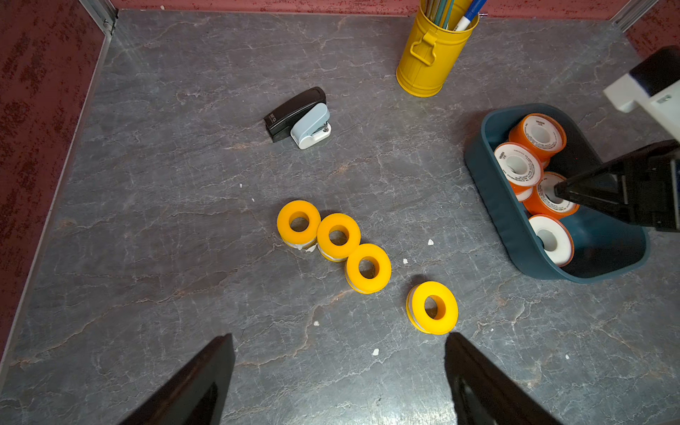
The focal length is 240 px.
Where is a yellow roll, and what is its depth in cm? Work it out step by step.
Pixel: (440, 325)
Endpoints: (406, 307), (457, 307)
Apparent span = 457 - 406 = 51 px
Actual span ≈ 6.2 cm
Distance from the camera = focal length × actual span / apparent span = 240 × 6.2 / 51 = 29.2 cm
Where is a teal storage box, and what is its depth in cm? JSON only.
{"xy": [610, 242], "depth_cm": 34.0}
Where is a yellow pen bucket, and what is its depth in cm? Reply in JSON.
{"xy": [435, 45], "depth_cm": 35.7}
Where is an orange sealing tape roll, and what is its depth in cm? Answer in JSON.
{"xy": [539, 133], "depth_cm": 37.9}
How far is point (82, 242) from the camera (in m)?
0.307
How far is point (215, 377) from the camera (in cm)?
8.3
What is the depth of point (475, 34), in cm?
52.1
